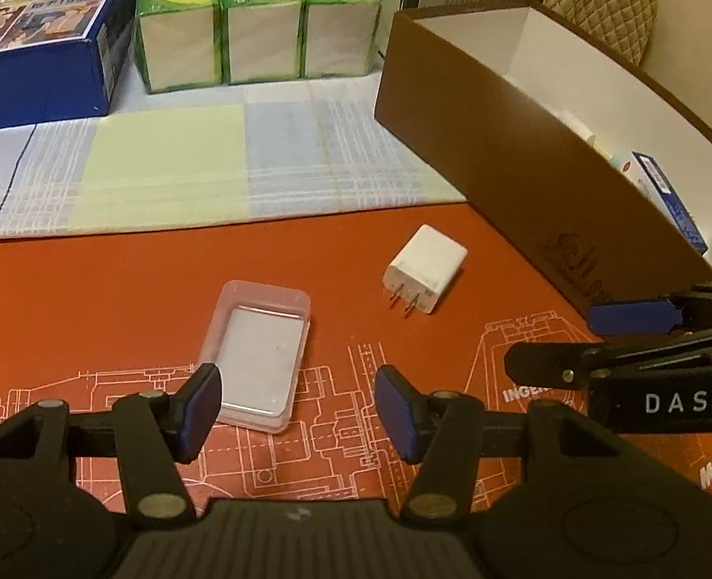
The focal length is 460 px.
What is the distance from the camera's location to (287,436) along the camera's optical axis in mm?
258

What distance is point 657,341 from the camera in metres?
0.137

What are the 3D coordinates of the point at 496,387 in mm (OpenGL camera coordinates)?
(96, -66, -298)

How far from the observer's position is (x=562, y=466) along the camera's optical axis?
0.229ft

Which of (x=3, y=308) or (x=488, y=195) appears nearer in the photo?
(x=3, y=308)

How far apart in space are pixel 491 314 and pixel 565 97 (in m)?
0.335

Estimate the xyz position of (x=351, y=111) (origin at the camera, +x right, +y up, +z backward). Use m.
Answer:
(-0.001, 0.176, -0.436)

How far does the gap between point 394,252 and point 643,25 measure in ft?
2.725

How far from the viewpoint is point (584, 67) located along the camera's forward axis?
44.7 centimetres

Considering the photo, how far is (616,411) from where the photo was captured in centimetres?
13.1

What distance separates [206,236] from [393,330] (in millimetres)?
152

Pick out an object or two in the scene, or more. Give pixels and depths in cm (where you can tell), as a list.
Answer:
- clear plastic case (262, 358)
- red table (63, 302): 27.5 cm

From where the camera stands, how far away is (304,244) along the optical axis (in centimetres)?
33.9

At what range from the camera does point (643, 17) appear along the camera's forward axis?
26.68 inches

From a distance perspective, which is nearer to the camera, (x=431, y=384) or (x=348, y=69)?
(x=431, y=384)

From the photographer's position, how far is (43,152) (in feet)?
1.120

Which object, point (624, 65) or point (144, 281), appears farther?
point (624, 65)

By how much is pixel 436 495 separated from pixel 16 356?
295 mm
